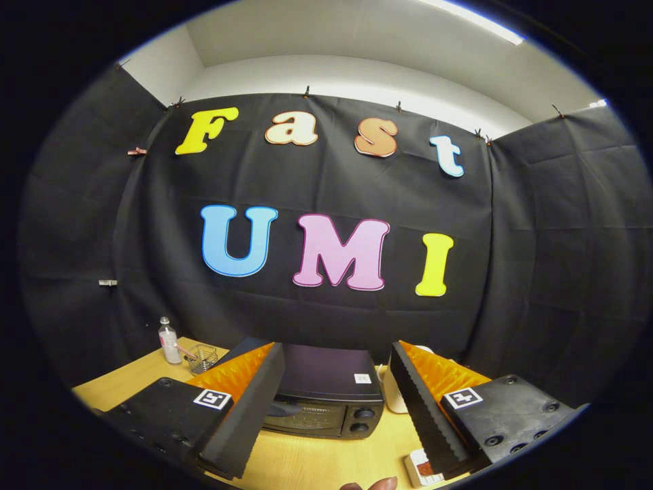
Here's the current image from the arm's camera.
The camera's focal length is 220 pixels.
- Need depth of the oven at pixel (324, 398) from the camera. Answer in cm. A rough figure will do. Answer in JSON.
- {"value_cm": 28}
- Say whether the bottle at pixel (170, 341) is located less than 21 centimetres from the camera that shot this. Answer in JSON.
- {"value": false}
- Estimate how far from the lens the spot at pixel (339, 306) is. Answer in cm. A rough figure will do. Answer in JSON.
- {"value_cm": 84}
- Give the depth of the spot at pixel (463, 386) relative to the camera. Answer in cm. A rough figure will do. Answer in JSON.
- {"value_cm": 7}
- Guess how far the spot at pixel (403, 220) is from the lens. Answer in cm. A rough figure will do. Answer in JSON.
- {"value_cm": 89}
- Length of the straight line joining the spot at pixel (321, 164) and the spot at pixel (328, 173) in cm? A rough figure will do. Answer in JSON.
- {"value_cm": 6}
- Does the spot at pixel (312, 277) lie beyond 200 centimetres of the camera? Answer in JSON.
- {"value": false}
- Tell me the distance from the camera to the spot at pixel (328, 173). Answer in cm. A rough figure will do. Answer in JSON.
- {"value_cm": 88}
